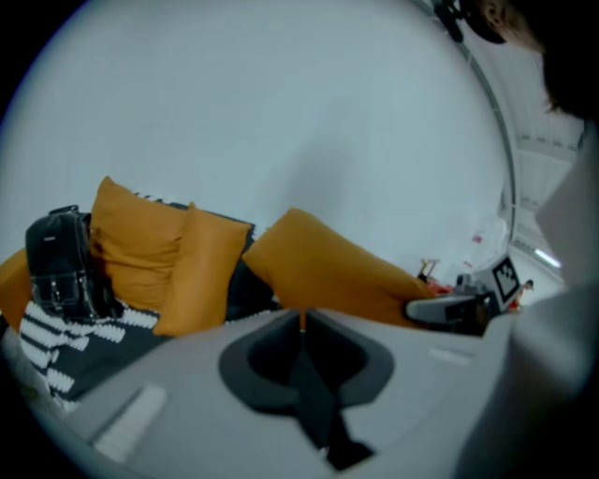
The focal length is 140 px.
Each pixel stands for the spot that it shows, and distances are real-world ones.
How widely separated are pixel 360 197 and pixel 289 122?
0.406 metres

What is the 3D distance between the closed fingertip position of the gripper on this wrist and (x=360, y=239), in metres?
0.606

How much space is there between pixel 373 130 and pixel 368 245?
1.728 ft

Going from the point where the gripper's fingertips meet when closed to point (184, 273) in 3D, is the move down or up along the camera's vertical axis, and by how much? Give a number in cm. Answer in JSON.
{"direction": "down", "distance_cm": 2.7}

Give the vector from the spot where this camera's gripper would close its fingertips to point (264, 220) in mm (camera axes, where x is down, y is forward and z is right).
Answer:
(-131, 415, -148)

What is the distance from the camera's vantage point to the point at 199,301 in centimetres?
28.7

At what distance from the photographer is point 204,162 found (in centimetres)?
40.0

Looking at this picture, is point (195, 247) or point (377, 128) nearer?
point (195, 247)

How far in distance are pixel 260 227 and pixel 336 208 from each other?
31.2 cm

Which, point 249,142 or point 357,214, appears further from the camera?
point 357,214

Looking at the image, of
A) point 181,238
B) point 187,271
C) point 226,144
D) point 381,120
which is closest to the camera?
point 187,271

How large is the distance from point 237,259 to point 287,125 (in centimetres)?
48.0

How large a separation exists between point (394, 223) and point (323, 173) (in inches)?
18.01

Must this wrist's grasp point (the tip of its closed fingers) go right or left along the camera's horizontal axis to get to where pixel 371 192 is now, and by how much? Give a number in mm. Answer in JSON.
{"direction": "right", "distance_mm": 297}

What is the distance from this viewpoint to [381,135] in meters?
0.466

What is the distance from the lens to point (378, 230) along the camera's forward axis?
646 millimetres

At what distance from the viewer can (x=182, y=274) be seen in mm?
280

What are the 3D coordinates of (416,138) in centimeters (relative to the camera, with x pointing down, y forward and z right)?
(-50.8, 49.1, 57.7)

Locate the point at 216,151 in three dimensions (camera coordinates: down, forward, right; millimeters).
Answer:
(-310, 395, -291)

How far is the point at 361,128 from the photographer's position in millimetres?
447

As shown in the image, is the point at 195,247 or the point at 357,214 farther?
the point at 357,214

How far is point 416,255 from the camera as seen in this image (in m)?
0.795

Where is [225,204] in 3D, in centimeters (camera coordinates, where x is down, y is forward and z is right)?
(-13.3, 47.2, -27.9)

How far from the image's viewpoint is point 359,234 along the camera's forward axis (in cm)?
63.3

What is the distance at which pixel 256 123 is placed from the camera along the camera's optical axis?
1.265 ft

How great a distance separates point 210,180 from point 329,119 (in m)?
0.488

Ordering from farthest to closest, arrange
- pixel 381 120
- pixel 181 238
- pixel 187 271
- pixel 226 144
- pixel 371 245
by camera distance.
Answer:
pixel 371 245, pixel 381 120, pixel 226 144, pixel 181 238, pixel 187 271
